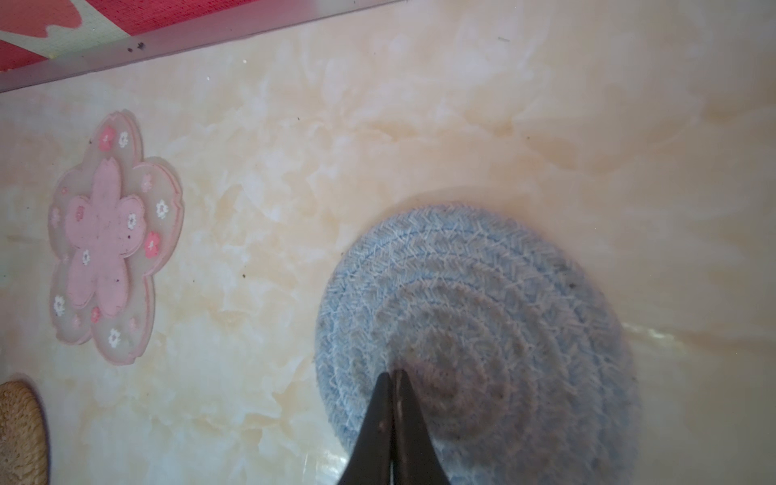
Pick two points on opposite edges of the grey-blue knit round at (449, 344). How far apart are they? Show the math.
Real span ≈ 10.9 cm
Edges: (315, 344), (626, 344)
Span in pixels = 626 − 315 = 311 px
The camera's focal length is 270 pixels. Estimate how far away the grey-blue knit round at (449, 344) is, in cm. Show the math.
Depth = focal length × real span ÷ span in pixels = 270 × 10.9 ÷ 311 = 9.5 cm
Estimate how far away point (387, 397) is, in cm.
7.8
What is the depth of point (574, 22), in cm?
9.1
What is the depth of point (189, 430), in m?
0.14
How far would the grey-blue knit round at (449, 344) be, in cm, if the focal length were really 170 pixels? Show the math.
Depth = focal length × real span ÷ span in pixels = 170 × 10.9 ÷ 311 = 6.0 cm
